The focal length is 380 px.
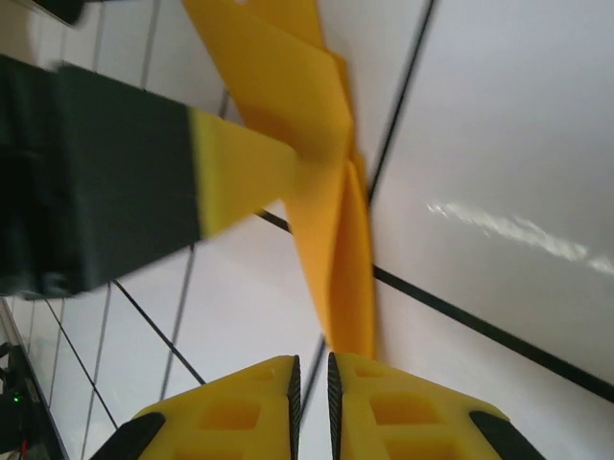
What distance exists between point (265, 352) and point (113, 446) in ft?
0.383

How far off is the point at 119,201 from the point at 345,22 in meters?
0.104

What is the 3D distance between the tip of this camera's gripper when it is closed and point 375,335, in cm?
4.4

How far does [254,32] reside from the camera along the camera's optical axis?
0.156 meters

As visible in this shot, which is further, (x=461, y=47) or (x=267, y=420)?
(x=461, y=47)

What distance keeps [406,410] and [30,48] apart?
59.9 centimetres

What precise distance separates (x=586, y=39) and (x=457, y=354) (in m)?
0.089

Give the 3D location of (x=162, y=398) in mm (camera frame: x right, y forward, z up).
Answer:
(-89, 233, -102)

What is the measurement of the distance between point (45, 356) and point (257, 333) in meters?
0.370

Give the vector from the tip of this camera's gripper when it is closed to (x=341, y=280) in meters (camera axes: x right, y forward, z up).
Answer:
(0.010, 0.044, 0.018)

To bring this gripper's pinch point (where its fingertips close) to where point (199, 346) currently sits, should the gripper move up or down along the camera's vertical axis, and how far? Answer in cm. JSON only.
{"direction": "down", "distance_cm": 2.7}

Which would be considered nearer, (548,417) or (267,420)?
(267,420)

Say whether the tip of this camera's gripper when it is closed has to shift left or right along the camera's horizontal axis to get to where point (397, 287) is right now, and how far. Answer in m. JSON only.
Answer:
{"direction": "right", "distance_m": 0.028}

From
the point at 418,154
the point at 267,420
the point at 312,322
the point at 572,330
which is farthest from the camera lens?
the point at 312,322

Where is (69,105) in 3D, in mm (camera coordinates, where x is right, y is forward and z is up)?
(-58, 91, 31)

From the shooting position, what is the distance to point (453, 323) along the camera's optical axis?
0.370 feet

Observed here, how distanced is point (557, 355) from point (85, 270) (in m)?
0.125

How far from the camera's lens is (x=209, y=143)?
0.328ft

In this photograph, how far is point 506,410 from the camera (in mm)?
103

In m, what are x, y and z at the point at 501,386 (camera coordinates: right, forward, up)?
(0.054, 0.104, -0.042)

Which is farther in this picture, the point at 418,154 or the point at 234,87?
the point at 234,87

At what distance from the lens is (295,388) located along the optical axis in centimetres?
7.6

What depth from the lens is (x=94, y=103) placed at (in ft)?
0.303

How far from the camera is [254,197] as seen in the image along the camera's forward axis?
0.374 ft

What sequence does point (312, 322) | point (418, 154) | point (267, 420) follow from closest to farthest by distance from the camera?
1. point (267, 420)
2. point (418, 154)
3. point (312, 322)

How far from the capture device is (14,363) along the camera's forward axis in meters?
0.470

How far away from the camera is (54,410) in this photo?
0.391 metres
